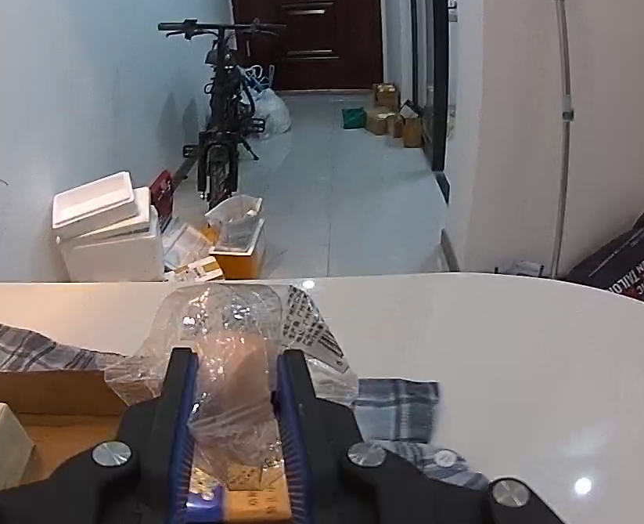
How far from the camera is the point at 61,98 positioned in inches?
50.95

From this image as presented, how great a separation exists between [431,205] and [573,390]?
194.4 centimetres

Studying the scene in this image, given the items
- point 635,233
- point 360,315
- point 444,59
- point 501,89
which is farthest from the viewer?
point 444,59

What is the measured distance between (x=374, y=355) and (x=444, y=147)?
2.324m

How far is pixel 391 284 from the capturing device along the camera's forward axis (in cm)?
41.4

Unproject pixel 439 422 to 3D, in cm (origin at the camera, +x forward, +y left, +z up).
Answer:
(29.1, -7.8, -10.2)

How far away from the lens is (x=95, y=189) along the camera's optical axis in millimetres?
1294

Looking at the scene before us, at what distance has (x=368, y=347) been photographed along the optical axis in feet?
1.149

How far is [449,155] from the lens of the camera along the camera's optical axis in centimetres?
247.6

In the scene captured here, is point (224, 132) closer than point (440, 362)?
No

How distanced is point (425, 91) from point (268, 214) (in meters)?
1.145

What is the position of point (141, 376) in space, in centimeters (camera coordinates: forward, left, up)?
(14.7, 5.8, -3.8)

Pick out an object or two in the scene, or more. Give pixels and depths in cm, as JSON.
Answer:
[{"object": "glossy white table", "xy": [583, 421], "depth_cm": 28.1}]

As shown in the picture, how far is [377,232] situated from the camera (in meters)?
2.007

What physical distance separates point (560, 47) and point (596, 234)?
24.57 inches

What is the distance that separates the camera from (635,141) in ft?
4.182

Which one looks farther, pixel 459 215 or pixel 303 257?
pixel 303 257

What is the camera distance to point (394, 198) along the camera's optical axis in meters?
2.253
